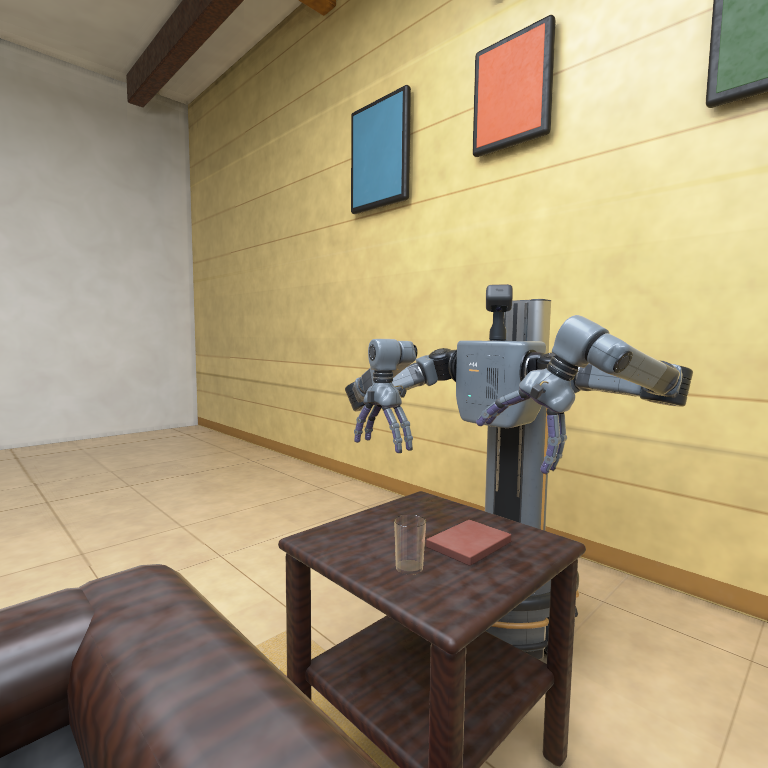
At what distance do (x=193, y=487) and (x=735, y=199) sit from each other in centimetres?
352.3

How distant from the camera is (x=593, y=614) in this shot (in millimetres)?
1861

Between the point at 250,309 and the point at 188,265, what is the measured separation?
1.499 metres

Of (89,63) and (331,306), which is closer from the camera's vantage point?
(331,306)

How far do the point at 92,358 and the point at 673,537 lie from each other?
5300 mm

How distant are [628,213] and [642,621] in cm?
173.8

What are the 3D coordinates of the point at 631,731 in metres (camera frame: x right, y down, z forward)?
(0.706, 0.991, 1.307)

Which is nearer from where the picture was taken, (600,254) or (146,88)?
(600,254)

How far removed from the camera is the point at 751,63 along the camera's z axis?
1.688 meters

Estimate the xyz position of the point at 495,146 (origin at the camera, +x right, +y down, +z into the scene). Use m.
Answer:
(0.599, -1.275, 2.459)

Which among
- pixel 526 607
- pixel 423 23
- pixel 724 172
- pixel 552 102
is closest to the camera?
pixel 526 607

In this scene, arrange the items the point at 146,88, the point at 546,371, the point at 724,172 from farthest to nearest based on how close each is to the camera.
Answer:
the point at 146,88
the point at 724,172
the point at 546,371

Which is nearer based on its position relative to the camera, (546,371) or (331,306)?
(546,371)

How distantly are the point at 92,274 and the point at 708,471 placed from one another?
5487mm

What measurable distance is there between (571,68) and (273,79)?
2.865 m

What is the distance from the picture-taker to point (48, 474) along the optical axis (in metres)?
3.644

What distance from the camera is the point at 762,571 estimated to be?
5.958 feet

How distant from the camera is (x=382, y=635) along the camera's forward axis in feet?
4.313

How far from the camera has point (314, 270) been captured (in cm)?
379.0

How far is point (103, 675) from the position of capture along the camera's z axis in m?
0.351

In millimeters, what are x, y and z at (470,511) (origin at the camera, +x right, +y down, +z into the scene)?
(257, 378, 1359)

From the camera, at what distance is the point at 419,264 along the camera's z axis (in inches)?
117.27

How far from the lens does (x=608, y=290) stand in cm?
216.1
